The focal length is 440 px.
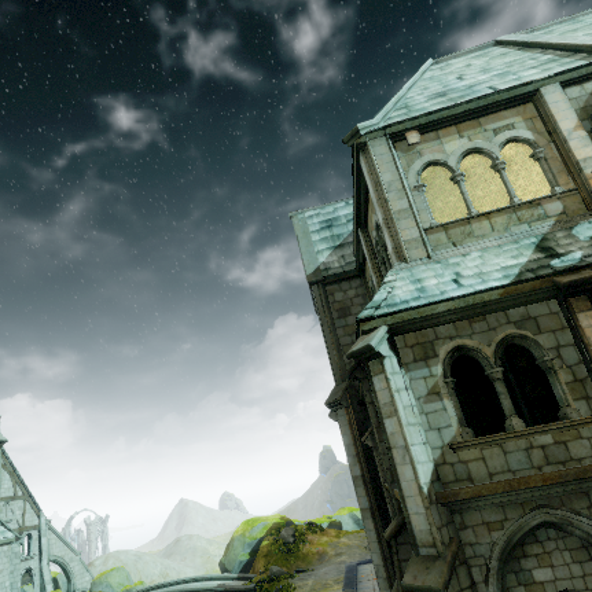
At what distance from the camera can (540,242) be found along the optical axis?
34.0 ft

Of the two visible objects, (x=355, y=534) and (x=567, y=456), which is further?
(x=355, y=534)

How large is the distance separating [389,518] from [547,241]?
11.9 meters

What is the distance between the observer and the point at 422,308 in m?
9.26

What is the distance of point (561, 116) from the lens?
1191 centimetres

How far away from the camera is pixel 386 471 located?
37.3 ft

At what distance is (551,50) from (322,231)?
11.2 meters

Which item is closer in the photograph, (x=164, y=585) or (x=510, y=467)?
(x=510, y=467)

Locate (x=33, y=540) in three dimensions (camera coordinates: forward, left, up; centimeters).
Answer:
(3165, 2082, -1942)

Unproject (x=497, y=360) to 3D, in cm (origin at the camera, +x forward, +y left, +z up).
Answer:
(909, -396, -132)

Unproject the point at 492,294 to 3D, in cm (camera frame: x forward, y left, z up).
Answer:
(919, -385, -2)

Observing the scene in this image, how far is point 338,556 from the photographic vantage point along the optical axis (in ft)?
98.2

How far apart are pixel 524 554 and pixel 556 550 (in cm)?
55

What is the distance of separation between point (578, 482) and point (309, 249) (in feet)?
52.9

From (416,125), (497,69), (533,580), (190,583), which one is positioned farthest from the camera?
(190,583)

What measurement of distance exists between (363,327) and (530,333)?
323cm

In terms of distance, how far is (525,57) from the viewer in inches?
611

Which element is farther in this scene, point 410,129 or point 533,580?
point 410,129

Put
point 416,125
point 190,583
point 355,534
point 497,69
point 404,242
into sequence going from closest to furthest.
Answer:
point 404,242
point 416,125
point 497,69
point 190,583
point 355,534

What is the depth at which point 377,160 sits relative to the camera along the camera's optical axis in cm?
1220

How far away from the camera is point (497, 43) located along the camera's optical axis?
18.2 meters

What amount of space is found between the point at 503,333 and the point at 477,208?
60.0ft

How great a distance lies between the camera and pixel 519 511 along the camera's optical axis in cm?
798
